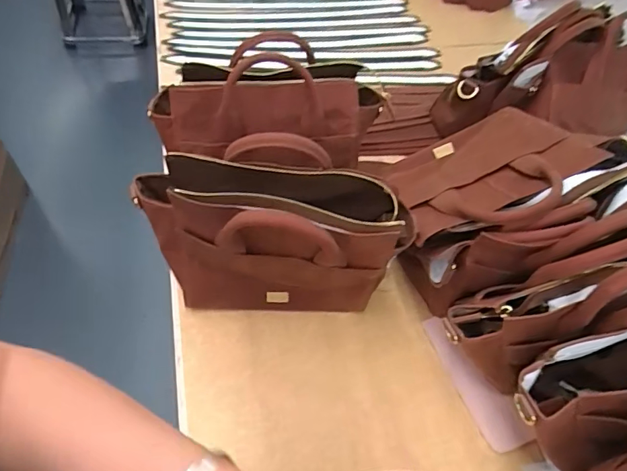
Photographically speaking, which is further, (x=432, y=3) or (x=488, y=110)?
(x=432, y=3)

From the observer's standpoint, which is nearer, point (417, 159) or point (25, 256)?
point (417, 159)

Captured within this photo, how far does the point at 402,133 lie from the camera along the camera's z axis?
33.05 inches

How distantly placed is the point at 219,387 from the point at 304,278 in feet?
0.532

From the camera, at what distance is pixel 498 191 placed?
0.539 m

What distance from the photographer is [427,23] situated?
1.090 m

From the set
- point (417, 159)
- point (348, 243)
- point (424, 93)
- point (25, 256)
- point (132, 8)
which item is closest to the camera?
point (348, 243)

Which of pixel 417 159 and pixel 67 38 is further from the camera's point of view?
pixel 67 38

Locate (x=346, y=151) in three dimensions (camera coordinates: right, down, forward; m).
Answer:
(0.046, -0.116, 0.650)

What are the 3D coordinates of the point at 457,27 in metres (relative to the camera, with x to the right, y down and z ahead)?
(0.331, -0.476, 1.075)

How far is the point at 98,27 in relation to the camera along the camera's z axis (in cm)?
207.7

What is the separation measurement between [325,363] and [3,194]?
1.399 meters

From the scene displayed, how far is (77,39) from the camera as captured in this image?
2032 mm

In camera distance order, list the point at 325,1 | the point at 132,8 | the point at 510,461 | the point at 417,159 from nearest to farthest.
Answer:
the point at 510,461 < the point at 417,159 < the point at 325,1 < the point at 132,8

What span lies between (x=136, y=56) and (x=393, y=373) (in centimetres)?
202.0

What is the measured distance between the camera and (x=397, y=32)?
1056 mm

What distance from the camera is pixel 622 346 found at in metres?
0.452

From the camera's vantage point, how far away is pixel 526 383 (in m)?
0.438

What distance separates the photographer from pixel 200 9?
103.8 cm

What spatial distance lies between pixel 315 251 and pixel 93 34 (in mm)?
2054

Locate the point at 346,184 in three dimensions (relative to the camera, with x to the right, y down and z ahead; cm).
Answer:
(3.5, -5.5, 50.0)

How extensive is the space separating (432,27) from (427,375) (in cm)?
81.4

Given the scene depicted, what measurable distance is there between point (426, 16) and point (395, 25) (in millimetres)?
104
